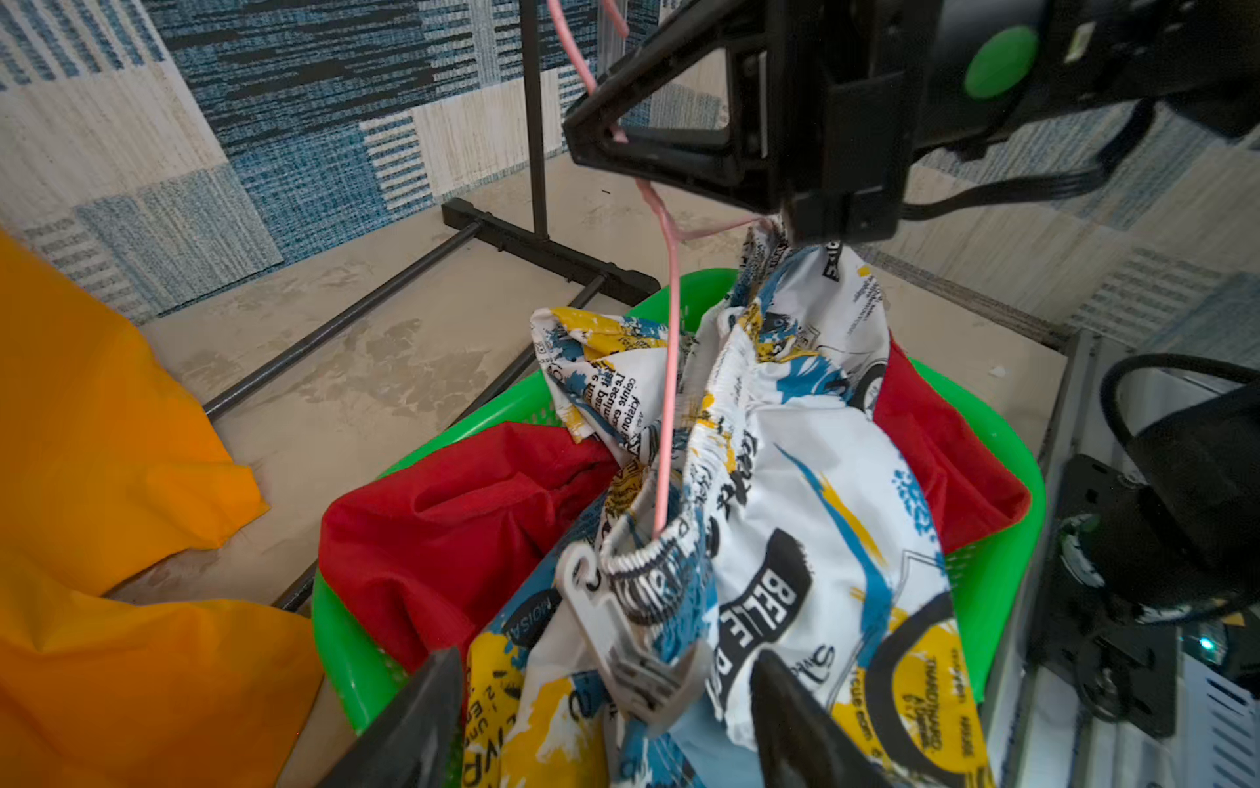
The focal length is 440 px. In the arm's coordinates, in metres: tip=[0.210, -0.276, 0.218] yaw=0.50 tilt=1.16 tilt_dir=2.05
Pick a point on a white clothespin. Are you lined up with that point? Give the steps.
White clothespin: pixel (636, 673)
Where the gripper would land if it went straight down: (605, 665)
Gap right in the image ≈ 0.009 m
Gap up in the image ≈ -0.002 m
Image right, in the arm's axes = (cos(yaw), sin(yaw)) = (cos(0.50), sin(0.50)) = (0.878, 0.479)
Image up, in the arm's axes = (-sin(yaw), cos(yaw)) = (-0.479, 0.878)
Move = gap right · image right + gap up · image up = 0.009 · (0.878, 0.479) + (-0.002) · (-0.479, 0.878) = (0.009, 0.003) m
Goal = tip + move = (0.210, -0.276) + (0.009, 0.003) = (0.219, -0.273) m
Length of the move = √(0.009² + 0.003²) = 0.009 m
Lined up (within 0.02 m)? 0.009 < 0.02, so yes
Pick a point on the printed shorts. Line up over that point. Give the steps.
Printed shorts: pixel (783, 477)
Where the gripper would land if it went straight down: (605, 665)
Gap right in the image ≈ 0.076 m
Gap up in the image ≈ 0.068 m
Image right, in the arm's axes = (cos(yaw), sin(yaw)) = (cos(0.50), sin(0.50)) = (0.878, 0.479)
Image up, in the arm's axes = (-sin(yaw), cos(yaw)) = (-0.479, 0.878)
Move = gap right · image right + gap up · image up = 0.076 · (0.878, 0.479) + 0.068 · (-0.479, 0.878) = (0.034, 0.096) m
Goal = tip + move = (0.210, -0.276) + (0.034, 0.096) = (0.244, -0.180) m
Length of the move = √(0.034² + 0.096²) = 0.102 m
Lined up before moving (within 0.02 m)? 0.102 ≥ 0.02, so no
